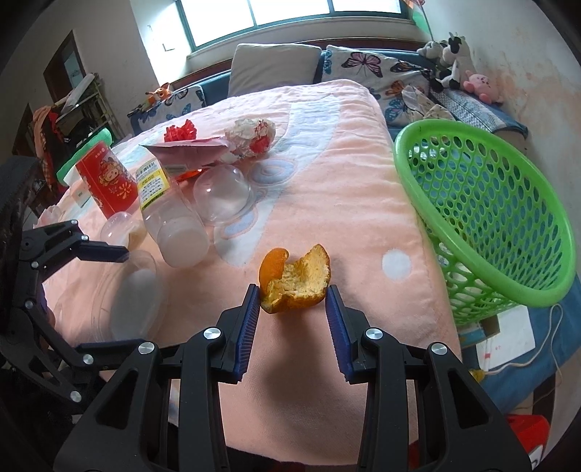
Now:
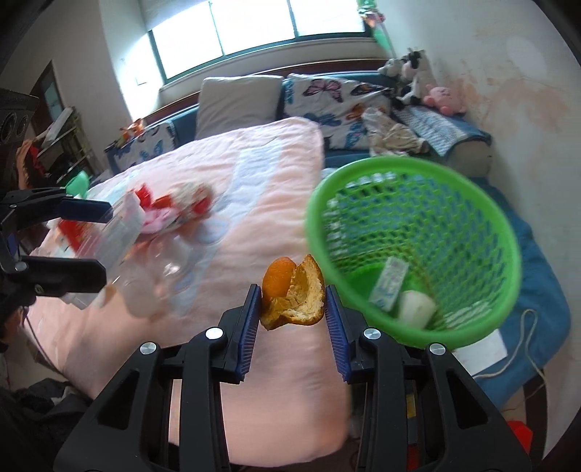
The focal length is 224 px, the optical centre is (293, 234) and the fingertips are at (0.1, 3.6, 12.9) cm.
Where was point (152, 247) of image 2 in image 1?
[198, 184]
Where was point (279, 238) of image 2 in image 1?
[364, 180]
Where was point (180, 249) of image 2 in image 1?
[237, 187]
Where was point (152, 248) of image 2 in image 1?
[200, 183]
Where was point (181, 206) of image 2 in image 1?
[239, 140]
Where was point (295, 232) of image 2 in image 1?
[383, 175]
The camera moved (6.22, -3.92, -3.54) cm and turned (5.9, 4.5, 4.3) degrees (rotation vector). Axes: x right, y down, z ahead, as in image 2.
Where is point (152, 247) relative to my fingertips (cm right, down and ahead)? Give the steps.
In image 1: (198, 184)
Lens distortion: too large to triangulate
Depth ≈ 23.1 cm
Right of the camera ≈ -17.0 cm
Down from the camera ≈ 1.5 cm
From the fingertips = (right, down, depth) - fingertips = (-17.0, 1.5, 23.1) - (0.1, 3.6, 12.9) = (-17.1, -2.1, 10.2) cm
Is that point where the fingertips would close? no
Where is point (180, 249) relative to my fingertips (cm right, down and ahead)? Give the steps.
In image 1: (237, 187)
Lens distortion: too large to triangulate
Depth ≈ 24.4 cm
Right of the camera ≈ -13.6 cm
Down from the camera ≈ 1.8 cm
From the fingertips = (right, down, depth) - fingertips = (-13.6, 1.8, 24.4) - (0.1, 3.6, 12.9) = (-13.7, -1.8, 11.5) cm
Is that point where the fingertips would close? no
